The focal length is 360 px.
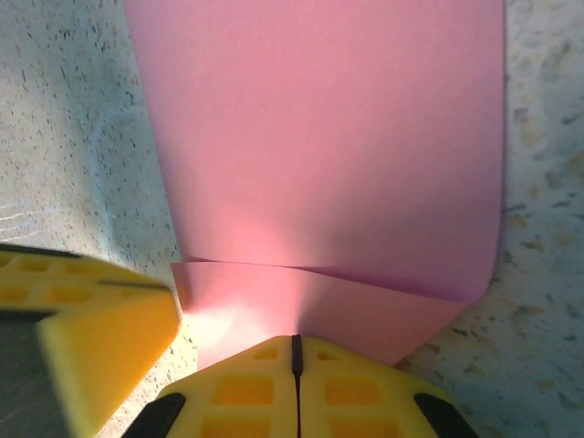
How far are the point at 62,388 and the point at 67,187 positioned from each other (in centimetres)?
12.8

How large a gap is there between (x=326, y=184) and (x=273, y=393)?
0.138ft

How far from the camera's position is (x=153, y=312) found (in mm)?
102

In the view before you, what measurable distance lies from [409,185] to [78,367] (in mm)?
83

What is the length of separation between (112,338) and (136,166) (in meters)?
0.063

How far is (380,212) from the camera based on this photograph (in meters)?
0.070

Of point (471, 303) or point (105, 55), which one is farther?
point (105, 55)

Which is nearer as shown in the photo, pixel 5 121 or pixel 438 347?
pixel 438 347

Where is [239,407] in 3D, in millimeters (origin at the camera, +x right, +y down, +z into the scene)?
(-9, 31, 59)

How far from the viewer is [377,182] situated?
6.8cm

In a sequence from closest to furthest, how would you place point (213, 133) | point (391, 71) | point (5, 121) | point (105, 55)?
point (391, 71)
point (213, 133)
point (105, 55)
point (5, 121)

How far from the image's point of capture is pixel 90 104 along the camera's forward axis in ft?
0.456

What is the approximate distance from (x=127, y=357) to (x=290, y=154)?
0.068m

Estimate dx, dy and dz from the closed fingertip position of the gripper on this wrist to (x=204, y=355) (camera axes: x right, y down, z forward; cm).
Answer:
(-3.4, 1.4, 3.7)

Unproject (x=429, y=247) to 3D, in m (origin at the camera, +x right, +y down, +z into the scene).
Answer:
(0.025, 0.005, 0.065)

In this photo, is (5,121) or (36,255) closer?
(36,255)

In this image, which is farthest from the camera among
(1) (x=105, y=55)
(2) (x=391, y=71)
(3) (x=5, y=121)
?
(3) (x=5, y=121)

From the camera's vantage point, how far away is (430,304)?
0.222 feet

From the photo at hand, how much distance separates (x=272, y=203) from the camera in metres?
0.088

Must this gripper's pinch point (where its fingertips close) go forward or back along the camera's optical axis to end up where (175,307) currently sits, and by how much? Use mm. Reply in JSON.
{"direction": "forward", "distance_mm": 18}

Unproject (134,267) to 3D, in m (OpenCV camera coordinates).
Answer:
(-0.067, 0.019, 0.151)

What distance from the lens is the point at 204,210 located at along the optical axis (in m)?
0.107

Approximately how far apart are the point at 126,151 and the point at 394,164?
0.339ft

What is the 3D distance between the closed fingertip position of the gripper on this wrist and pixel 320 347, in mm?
13

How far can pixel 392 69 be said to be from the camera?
6.1cm

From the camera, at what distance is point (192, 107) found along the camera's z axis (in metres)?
0.099

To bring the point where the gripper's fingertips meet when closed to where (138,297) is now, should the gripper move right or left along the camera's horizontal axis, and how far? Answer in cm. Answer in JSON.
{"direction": "left", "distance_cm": 4.4}
